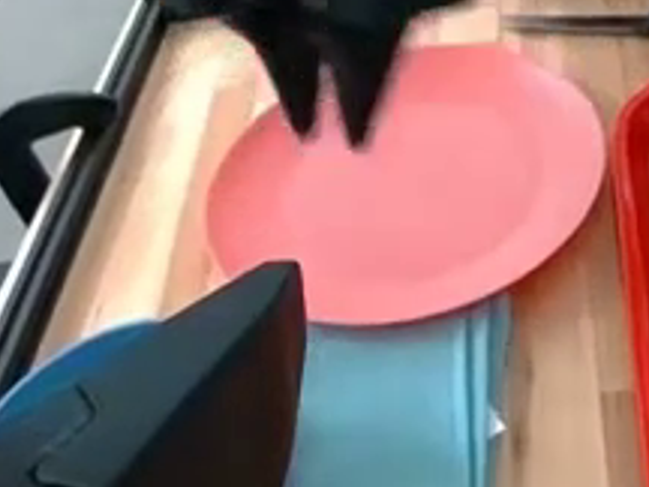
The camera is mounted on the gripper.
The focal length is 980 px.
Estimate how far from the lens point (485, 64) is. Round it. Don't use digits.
sixty-seven centimetres
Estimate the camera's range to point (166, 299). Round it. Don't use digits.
sixty-one centimetres
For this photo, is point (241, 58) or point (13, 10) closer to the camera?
point (241, 58)
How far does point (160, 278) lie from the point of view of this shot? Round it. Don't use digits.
sixty-two centimetres
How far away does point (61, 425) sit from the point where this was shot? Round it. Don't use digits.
seven centimetres
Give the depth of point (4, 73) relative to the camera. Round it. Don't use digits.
two hundred sixty-one centimetres
